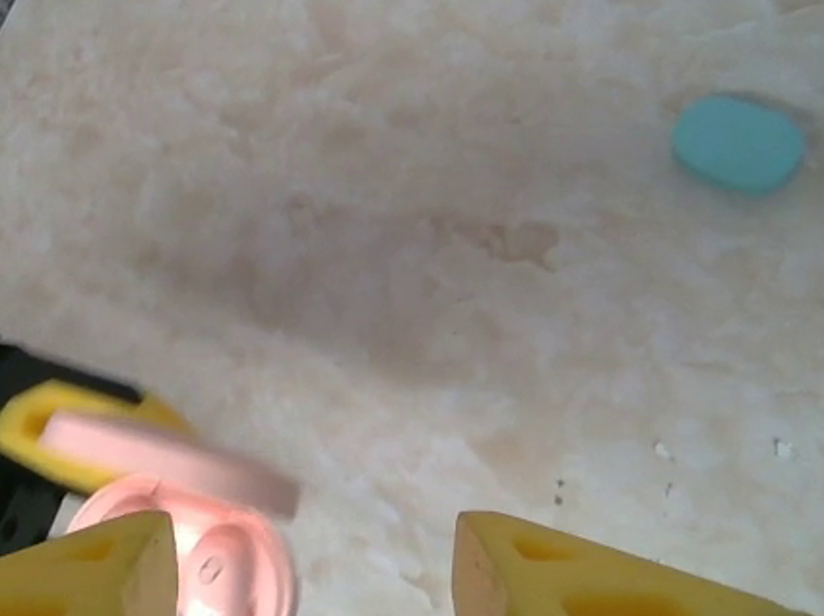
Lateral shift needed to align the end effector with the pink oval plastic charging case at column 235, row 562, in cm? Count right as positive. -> -1.7
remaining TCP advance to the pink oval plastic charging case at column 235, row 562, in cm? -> 5.1
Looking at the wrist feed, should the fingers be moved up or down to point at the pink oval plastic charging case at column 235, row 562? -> down
